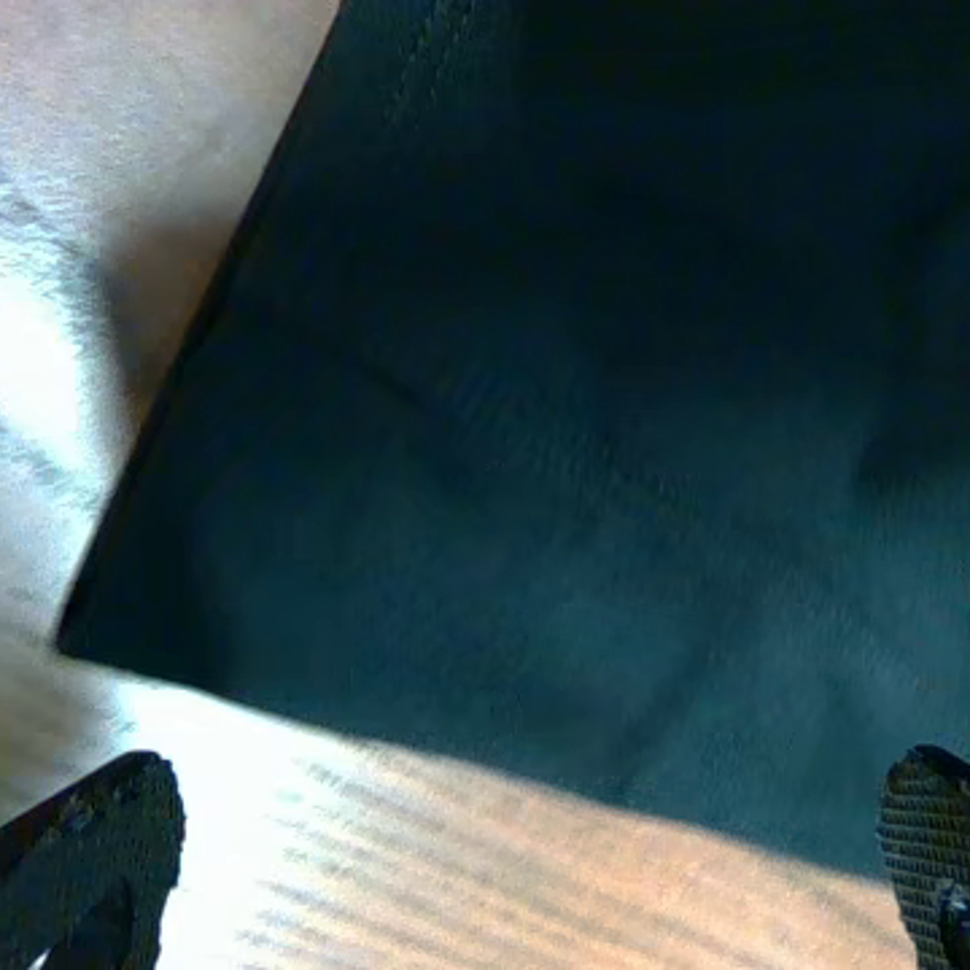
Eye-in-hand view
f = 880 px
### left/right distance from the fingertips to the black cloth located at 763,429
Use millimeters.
32 mm to the right

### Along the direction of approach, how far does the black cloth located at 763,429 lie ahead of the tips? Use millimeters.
40 mm

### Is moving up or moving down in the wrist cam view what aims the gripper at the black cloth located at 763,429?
up

